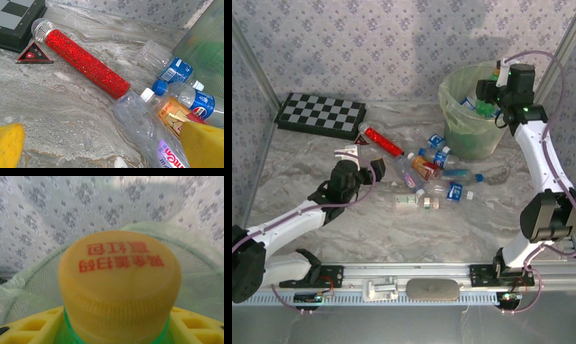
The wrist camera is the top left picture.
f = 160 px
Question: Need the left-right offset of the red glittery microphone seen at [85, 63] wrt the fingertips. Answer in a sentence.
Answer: That's 29 millimeters left.

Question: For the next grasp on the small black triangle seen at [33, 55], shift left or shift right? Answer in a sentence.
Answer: It's left for the small black triangle seen at [33, 55].

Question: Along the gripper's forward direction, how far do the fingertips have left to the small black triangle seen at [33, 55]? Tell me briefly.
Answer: 214 millimeters along the approach axis.

